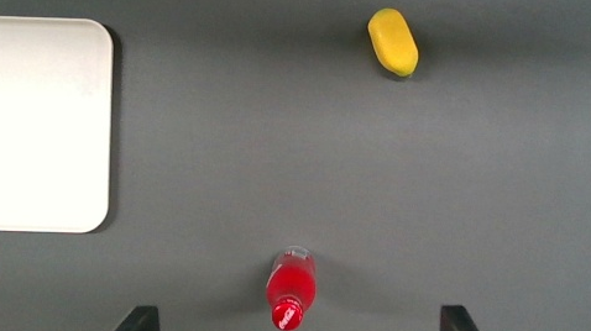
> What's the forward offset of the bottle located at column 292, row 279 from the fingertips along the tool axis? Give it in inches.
12.5 inches.
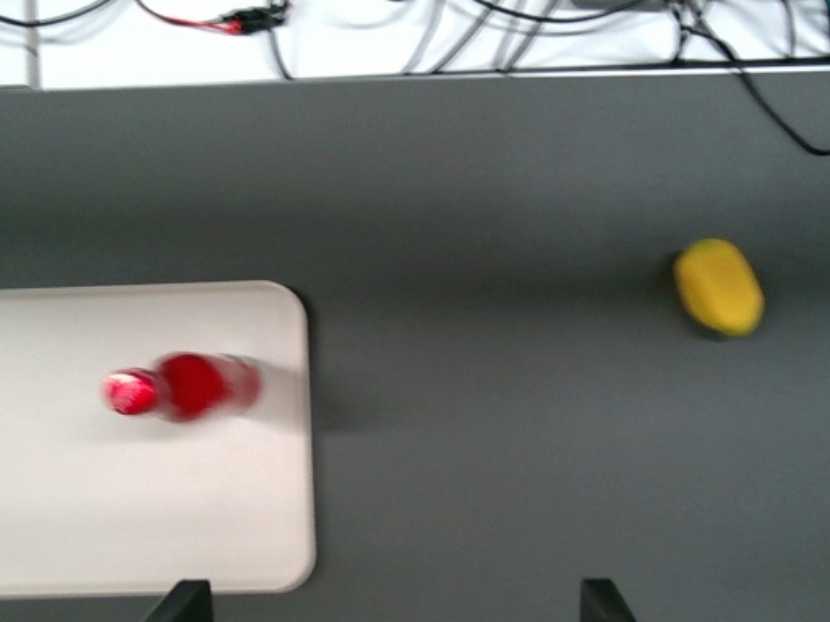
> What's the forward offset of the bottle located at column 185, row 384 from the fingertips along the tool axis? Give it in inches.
10.0 inches.
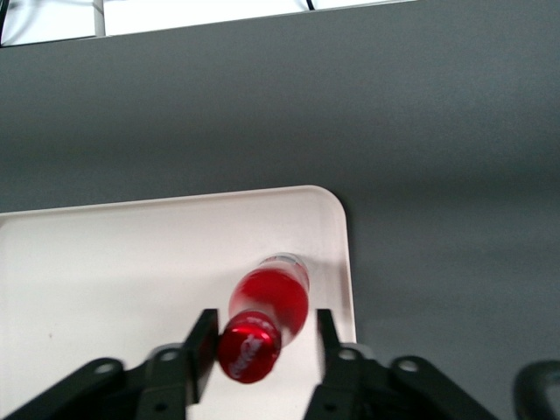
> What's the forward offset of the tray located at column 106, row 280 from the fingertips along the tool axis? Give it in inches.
7.1 inches.
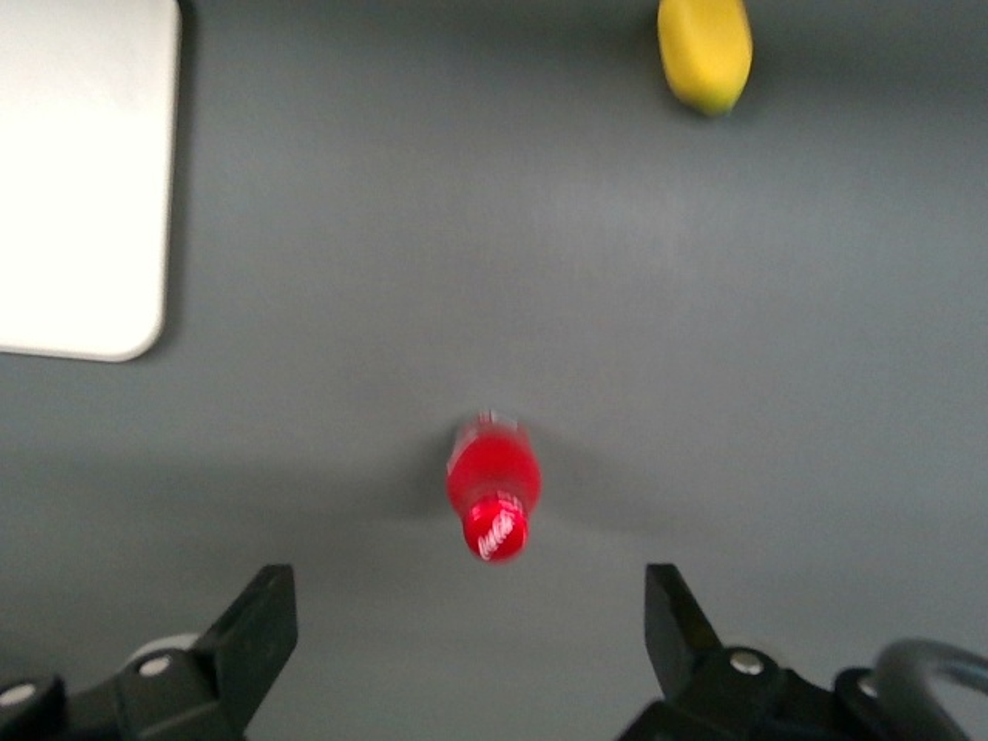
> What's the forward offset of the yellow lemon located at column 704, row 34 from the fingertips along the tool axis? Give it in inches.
9.7 inches.
